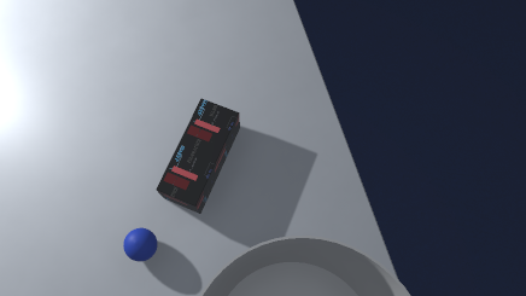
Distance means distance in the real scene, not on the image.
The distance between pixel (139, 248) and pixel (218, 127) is 17 cm.
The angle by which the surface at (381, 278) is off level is 87 degrees.
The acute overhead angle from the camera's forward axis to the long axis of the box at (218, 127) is 18 degrees.
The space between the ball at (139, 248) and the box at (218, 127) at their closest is 4 cm.
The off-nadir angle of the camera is 20 degrees.
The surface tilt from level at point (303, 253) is 77 degrees.
